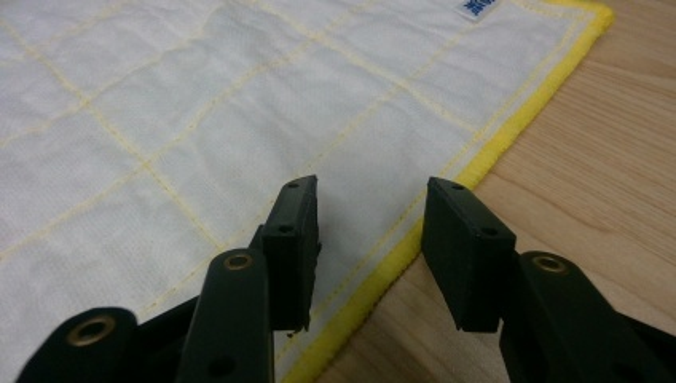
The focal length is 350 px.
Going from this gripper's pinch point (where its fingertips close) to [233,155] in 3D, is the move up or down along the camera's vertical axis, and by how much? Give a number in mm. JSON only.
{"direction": "up", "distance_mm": 20}

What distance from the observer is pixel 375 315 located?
10.1cm

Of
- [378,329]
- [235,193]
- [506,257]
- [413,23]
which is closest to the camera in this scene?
[506,257]

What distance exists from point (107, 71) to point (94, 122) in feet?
0.097

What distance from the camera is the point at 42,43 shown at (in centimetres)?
16.0

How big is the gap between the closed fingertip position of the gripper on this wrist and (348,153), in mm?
26

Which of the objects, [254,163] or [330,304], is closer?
[330,304]

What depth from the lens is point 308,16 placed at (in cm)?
16.8

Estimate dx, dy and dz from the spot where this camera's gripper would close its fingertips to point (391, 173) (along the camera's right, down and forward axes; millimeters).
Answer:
(10, -13, 12)

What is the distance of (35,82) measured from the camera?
0.482 ft

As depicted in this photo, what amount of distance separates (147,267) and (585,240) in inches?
5.48

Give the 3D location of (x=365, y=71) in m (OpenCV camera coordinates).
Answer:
(0.012, -0.052, 0.149)

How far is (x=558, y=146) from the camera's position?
0.130 m

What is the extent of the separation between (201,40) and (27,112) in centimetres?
7.5

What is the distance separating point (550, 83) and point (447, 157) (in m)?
0.062

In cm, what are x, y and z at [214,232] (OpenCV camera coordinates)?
(-4.0, 1.3, 11.2)

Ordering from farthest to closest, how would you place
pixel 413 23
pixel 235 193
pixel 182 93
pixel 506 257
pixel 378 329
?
pixel 413 23 → pixel 182 93 → pixel 235 193 → pixel 378 329 → pixel 506 257

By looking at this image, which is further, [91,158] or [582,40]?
[582,40]

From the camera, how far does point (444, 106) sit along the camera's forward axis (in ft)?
0.458

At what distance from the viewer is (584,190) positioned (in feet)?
0.396

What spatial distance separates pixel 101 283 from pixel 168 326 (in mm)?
57

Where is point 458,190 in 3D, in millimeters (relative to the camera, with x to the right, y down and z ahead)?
(30, 0, 86)

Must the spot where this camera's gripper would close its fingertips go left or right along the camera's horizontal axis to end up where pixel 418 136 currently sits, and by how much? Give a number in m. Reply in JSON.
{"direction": "right", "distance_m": 0.022}

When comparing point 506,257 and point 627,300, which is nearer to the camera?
point 506,257

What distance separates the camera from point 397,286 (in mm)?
105

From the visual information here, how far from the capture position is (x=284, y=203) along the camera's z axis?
8.2cm

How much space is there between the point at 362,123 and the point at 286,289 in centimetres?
8.1
